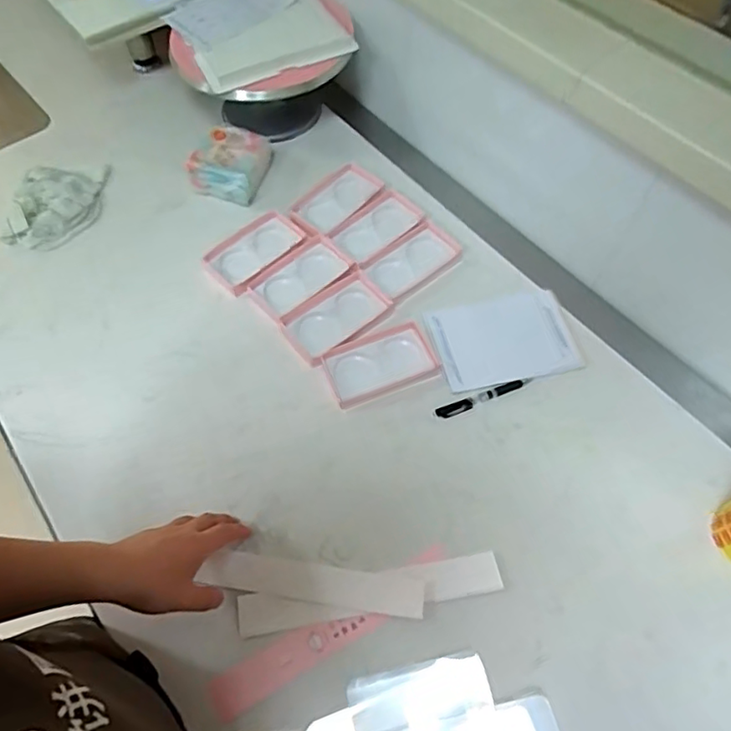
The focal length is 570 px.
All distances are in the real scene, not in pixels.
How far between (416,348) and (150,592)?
17.48 inches

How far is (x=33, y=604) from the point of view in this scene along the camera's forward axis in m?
0.443

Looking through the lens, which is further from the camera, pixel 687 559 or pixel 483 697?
pixel 687 559

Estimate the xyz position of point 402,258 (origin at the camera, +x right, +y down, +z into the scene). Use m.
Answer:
(0.055, -0.162, 0.865)

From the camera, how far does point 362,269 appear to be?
0.838 m

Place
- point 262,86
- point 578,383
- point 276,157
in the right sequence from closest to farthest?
point 578,383 < point 262,86 < point 276,157

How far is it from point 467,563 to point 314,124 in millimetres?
786

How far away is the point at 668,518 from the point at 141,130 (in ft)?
3.217

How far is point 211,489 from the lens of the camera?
69.5 cm

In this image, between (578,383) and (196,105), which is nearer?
(578,383)

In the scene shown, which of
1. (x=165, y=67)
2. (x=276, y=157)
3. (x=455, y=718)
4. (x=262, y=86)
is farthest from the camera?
(x=165, y=67)

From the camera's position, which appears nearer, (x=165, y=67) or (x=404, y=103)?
(x=404, y=103)

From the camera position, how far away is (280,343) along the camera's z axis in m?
0.776

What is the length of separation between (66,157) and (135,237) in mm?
202

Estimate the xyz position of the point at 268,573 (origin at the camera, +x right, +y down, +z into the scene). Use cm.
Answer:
(-11.0, 23.3, 63.6)

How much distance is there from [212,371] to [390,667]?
42.2cm

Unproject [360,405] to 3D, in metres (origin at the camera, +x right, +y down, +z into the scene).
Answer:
(-0.008, 0.052, 0.750)

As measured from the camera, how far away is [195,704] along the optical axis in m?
0.568

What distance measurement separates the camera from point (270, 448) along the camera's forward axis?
0.723 meters

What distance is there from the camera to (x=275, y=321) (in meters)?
0.801

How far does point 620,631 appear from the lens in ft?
2.034

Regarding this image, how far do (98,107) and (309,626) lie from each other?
0.963 m

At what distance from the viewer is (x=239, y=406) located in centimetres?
73.9
